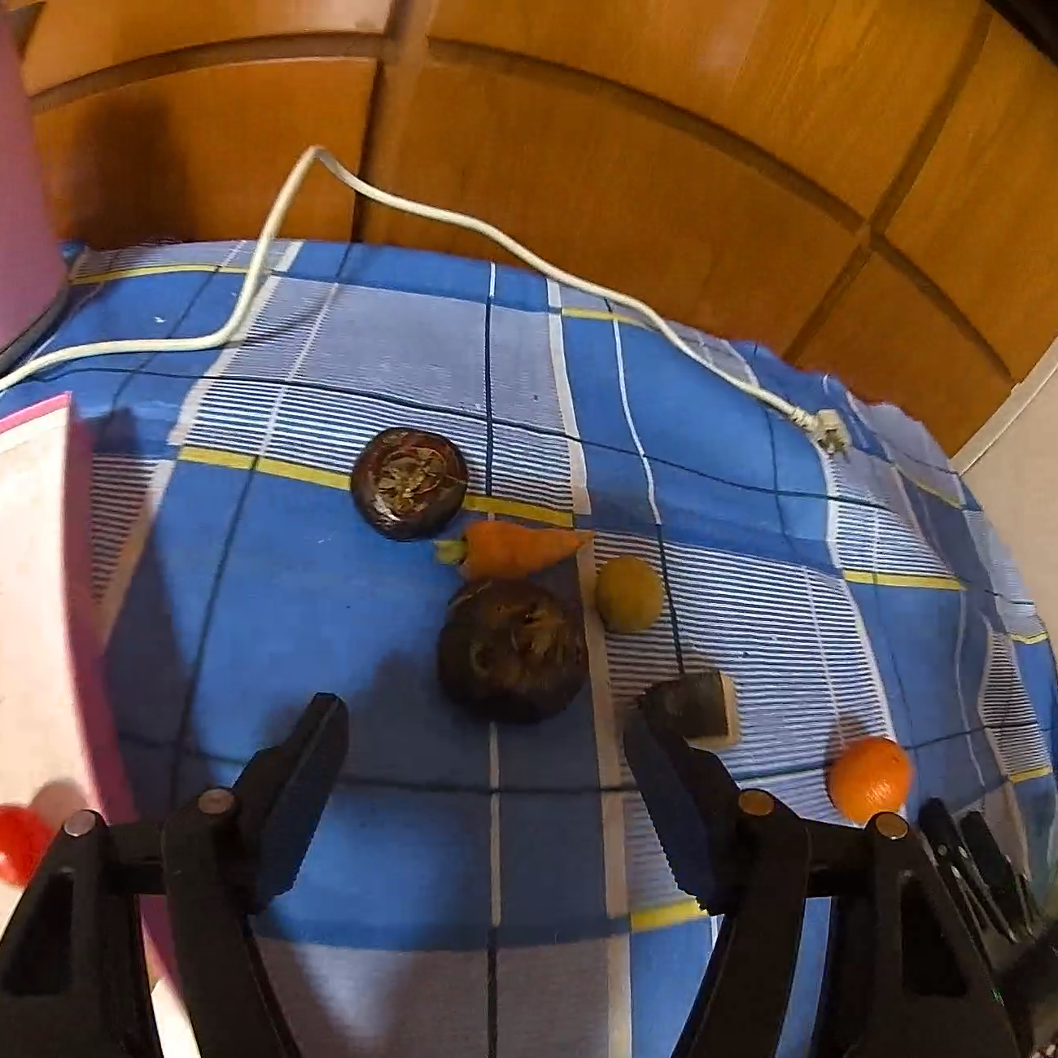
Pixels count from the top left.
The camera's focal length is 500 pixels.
Input: If a text caption were centered exactly between the large dark round fruit located at (x=510, y=659) and the orange located at (x=872, y=773), on which side of the caption would the large dark round fruit located at (x=510, y=659) be: left or right?
Output: left
Input: Which side of the orange located at (x=872, y=773) is the large dark round fruit located at (x=510, y=659) not on, right or left?
Output: right
Input: If this image loads line by line from the top down, which of the orange located at (x=872, y=773) or the yellowish fruit located at (x=627, y=596) appears on screen first?
Output: the yellowish fruit
